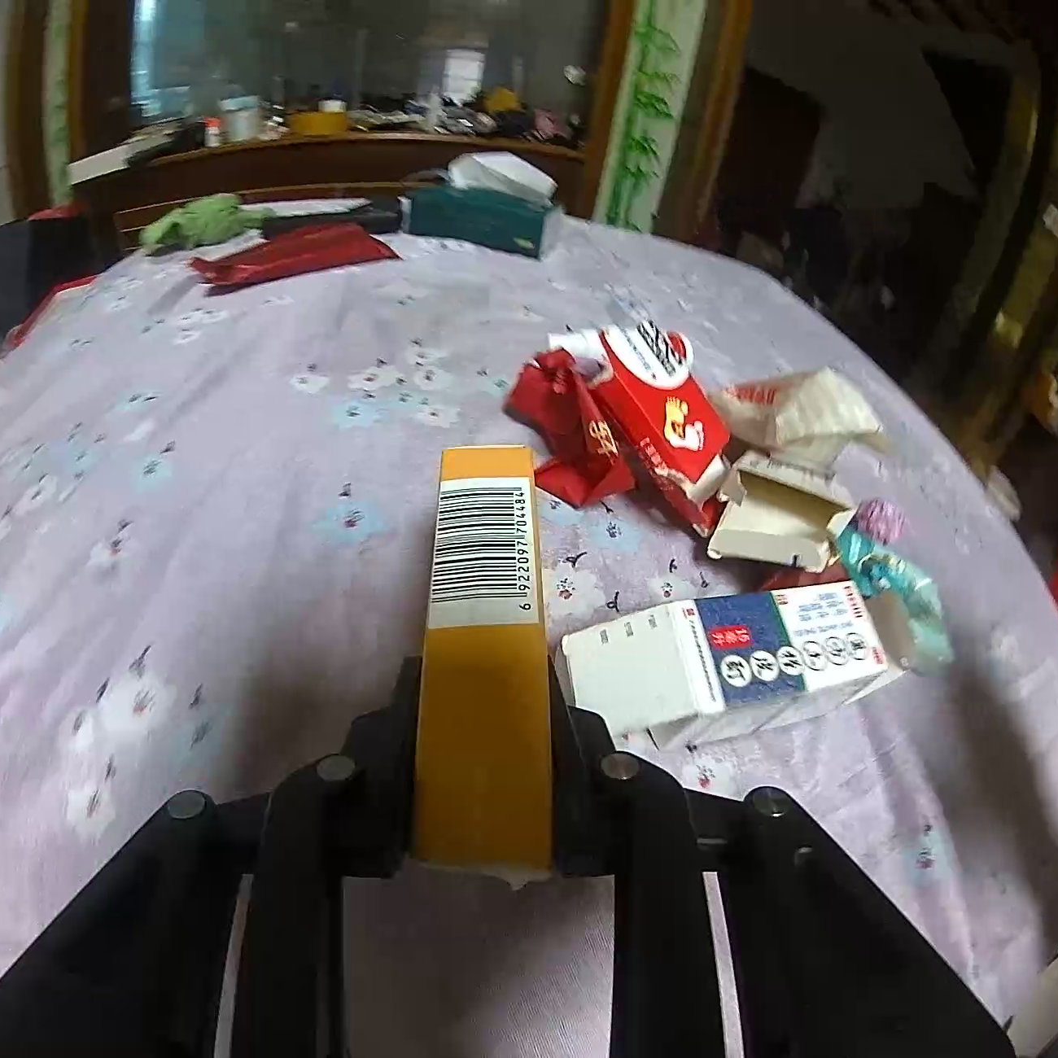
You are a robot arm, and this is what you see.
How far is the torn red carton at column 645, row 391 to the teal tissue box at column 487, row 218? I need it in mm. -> Around 353 mm
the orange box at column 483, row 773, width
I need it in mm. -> Around 24 mm
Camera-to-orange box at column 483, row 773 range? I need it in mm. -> Around 80 mm
